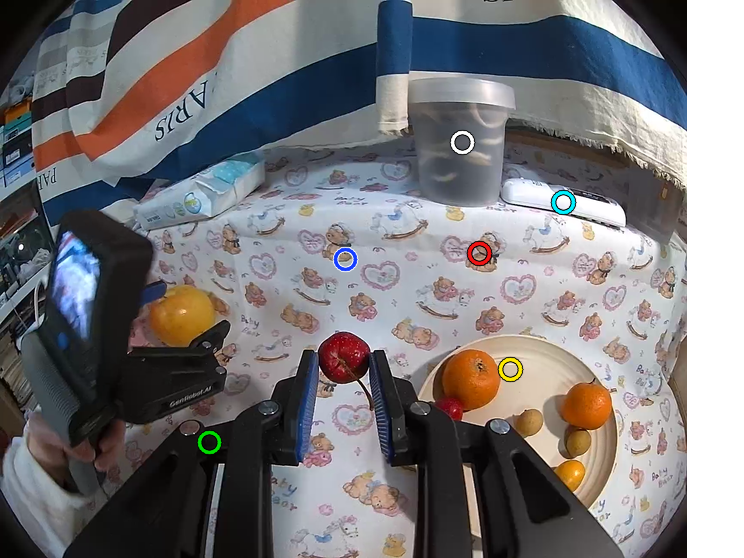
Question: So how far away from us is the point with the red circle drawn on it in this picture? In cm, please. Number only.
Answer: 20.3

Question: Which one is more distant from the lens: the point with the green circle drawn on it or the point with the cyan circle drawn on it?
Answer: point with the cyan circle drawn on it

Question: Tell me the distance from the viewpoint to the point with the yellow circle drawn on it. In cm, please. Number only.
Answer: 21.0

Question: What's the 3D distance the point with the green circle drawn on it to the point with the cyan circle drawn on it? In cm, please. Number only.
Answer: 28.3

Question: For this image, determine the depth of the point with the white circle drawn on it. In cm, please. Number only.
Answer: 16.6

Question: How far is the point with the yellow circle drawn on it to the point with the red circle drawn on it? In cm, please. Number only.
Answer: 11.7

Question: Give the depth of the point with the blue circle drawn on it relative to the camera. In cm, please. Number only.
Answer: 24.5

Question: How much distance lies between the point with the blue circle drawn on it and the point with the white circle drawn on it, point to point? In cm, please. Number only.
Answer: 14.7

